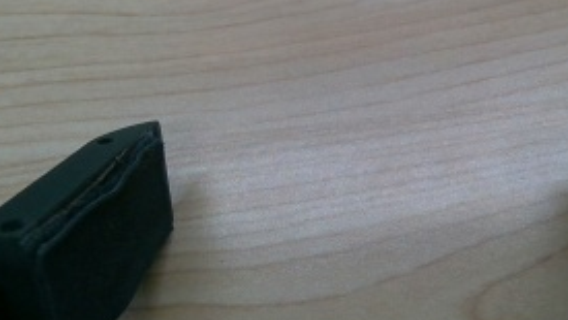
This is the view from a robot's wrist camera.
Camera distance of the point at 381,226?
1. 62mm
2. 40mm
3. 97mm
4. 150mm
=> 3.
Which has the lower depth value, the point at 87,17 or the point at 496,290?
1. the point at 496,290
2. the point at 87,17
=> 1.
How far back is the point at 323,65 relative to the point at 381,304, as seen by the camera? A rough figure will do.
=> 22mm
